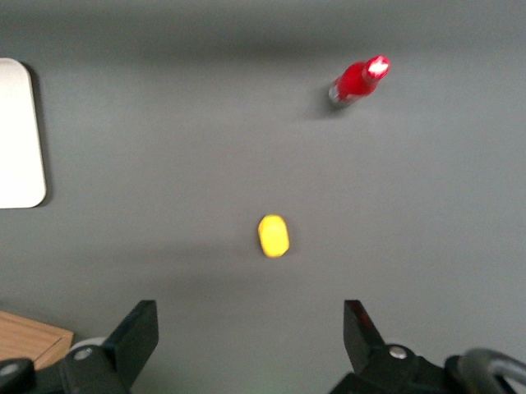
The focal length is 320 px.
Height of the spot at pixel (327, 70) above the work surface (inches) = 0
